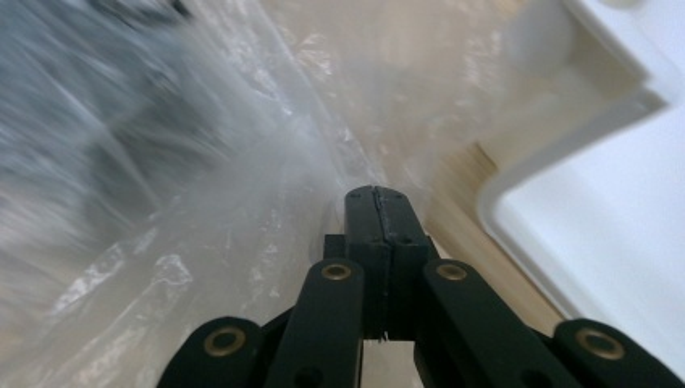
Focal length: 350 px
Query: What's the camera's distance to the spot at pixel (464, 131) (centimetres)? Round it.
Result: 14cm.
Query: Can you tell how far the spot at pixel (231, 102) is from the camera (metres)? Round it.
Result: 0.12m.
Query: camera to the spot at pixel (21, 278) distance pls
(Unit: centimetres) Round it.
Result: 10cm.
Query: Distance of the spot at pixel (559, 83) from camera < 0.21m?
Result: Yes.
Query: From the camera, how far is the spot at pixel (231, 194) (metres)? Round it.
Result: 0.12m.
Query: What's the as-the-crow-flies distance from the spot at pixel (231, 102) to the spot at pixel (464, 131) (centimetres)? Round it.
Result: 9cm.
